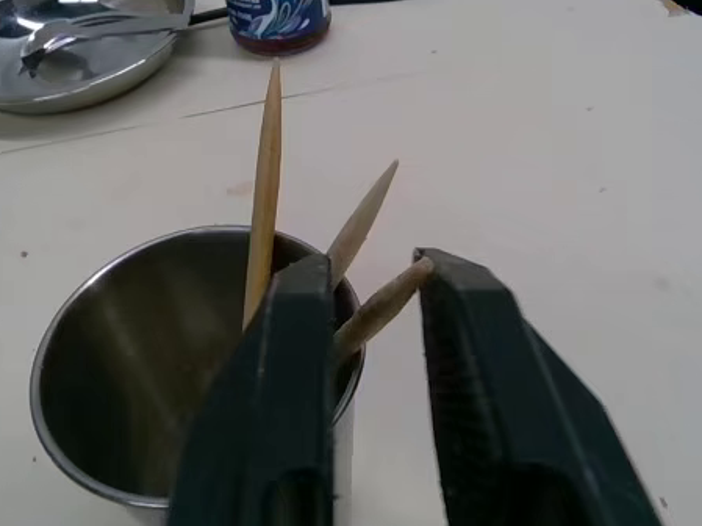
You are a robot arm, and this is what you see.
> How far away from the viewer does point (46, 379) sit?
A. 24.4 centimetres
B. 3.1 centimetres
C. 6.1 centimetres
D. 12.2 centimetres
D
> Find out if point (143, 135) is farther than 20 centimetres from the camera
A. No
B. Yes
B
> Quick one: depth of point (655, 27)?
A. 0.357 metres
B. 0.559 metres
A
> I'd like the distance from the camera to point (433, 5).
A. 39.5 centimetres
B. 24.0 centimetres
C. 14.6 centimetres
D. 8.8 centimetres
A
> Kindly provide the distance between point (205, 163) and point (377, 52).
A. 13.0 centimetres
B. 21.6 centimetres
A
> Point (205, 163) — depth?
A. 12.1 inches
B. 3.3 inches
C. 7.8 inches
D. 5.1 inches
A
